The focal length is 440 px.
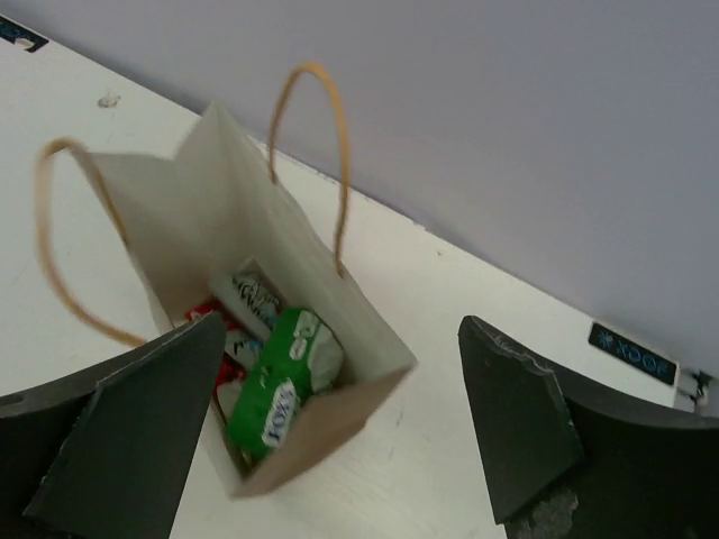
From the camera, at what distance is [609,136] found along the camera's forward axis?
0.370m

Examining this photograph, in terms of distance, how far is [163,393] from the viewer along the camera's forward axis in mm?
104

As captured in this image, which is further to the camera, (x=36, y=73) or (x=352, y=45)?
(x=36, y=73)

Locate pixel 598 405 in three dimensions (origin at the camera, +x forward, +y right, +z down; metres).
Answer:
(0.074, 0.040, 0.022)

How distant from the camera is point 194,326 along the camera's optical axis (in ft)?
0.419

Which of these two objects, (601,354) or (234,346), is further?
(601,354)

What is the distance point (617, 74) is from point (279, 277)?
1.059ft

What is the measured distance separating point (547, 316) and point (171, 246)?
43.7 cm

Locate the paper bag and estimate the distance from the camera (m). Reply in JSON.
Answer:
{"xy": [264, 230], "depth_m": 0.354}

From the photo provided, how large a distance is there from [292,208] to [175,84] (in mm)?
475

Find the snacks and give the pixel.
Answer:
(282,386)

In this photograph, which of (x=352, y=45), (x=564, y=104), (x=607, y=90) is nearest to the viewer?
(x=607, y=90)

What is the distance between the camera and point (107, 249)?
51.6cm

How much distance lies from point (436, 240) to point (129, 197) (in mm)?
389

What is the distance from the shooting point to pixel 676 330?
0.506 metres

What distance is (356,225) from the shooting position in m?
0.573

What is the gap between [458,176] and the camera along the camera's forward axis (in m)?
0.491

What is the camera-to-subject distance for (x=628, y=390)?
20.20 inches

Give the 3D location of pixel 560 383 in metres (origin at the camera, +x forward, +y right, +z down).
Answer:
(0.087, 0.040, 0.021)
